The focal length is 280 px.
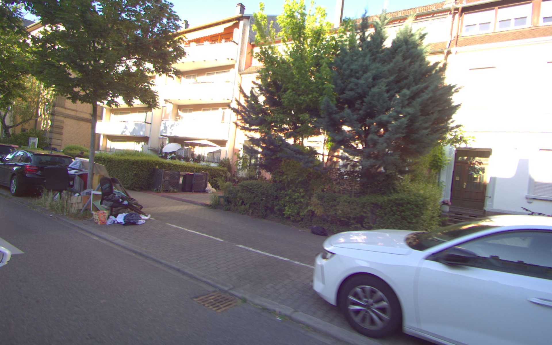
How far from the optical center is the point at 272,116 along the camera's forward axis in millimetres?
9147

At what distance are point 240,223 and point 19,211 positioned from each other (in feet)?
18.1

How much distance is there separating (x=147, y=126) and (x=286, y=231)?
20.9 m

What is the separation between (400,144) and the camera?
7.58 m

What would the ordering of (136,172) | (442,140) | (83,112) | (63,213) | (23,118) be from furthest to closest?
(83,112), (23,118), (136,172), (442,140), (63,213)

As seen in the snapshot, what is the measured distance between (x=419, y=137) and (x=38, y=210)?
9857 mm

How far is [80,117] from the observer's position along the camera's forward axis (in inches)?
1265

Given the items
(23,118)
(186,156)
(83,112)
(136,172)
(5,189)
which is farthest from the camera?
(83,112)

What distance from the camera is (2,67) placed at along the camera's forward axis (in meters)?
17.4

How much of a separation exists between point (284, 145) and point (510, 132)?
34.7 ft

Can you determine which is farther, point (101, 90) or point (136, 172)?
point (136, 172)

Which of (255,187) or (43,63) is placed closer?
(43,63)

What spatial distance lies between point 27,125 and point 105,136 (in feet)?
35.7

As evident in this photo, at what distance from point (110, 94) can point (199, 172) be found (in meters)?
9.74

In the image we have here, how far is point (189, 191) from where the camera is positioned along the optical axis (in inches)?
633

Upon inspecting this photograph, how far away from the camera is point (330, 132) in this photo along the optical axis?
747 cm

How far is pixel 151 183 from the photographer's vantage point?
570 inches

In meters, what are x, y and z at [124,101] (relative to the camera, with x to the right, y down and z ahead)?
(-3.98, -1.97, 7.36)

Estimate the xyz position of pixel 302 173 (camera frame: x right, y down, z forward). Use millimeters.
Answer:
(824, -202, 9082)

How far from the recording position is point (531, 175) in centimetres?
1173

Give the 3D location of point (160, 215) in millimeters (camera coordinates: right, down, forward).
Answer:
(-3502, 1012, 8535)

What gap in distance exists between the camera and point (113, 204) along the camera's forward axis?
683 cm

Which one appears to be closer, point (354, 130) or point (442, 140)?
point (354, 130)
